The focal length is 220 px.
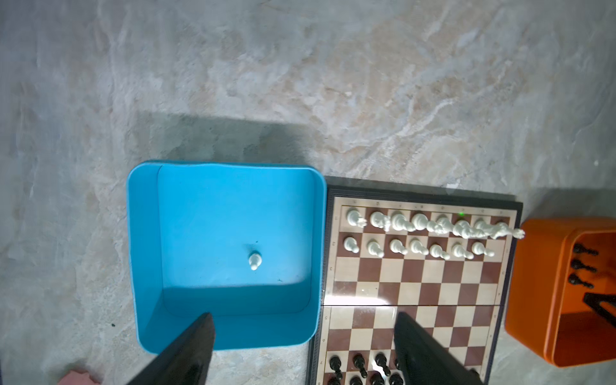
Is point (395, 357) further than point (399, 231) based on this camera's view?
Yes

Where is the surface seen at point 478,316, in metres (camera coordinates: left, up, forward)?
(-0.257, -0.162, 0.318)

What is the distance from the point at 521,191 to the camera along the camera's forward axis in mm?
319

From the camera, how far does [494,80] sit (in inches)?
11.45

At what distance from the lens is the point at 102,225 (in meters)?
0.249

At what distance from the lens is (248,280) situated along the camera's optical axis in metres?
0.278

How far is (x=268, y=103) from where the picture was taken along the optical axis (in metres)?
0.256

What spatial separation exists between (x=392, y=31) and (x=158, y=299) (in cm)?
41.1

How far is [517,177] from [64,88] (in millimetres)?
575

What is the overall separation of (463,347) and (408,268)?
6.15 inches

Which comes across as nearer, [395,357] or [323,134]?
[323,134]

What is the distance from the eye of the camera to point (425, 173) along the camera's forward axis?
0.968ft

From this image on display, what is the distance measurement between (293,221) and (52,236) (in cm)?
27.2

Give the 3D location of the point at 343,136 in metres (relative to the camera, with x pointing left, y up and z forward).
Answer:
(-0.049, 0.072, 0.273)

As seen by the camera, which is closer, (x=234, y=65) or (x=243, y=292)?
(x=234, y=65)

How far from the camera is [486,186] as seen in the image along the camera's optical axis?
310 mm

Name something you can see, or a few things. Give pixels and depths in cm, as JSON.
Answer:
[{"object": "blue tray", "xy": [143, 249], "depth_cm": 22.0}]

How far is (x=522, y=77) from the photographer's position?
0.971ft
